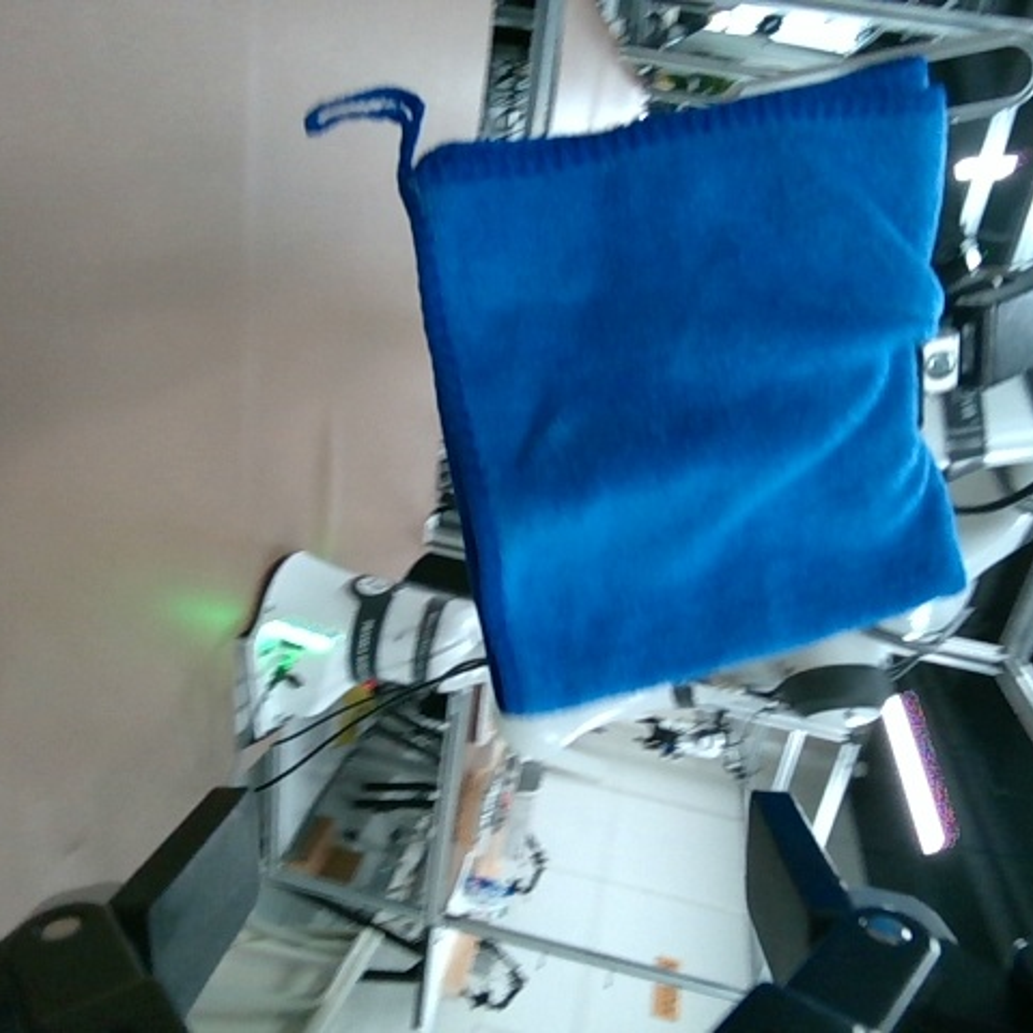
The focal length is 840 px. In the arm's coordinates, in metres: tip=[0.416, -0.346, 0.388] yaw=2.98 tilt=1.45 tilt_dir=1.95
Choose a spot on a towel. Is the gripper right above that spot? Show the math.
Towel: at (681, 306)
Where the gripper would land: left of the picture
Gap right in the picture ≈ 0.133 m
Gap up in the picture ≈ 0.009 m
Picture right, in the arm's axes = (cos(yaw), sin(yaw)) = (cos(2.98), sin(2.98)) = (-0.987, 0.161)
Picture up, in the arm's axes = (-sin(yaw), cos(yaw)) = (-0.161, -0.987)
Move = gap right * picture right + gap up * picture up = 0.133 * (-0.987, 0.161) + 0.009 * (-0.161, -0.987) = (-0.133, 0.013) m
Goal = tip + move = (0.416, -0.346) + (-0.133, 0.013) = (0.283, -0.333) m
Length of the move = sqrt((-0.133)^2 + 0.013^2) = 0.134 m
Lined up (within 0.02 m)? 0.134 >= 0.02, so no
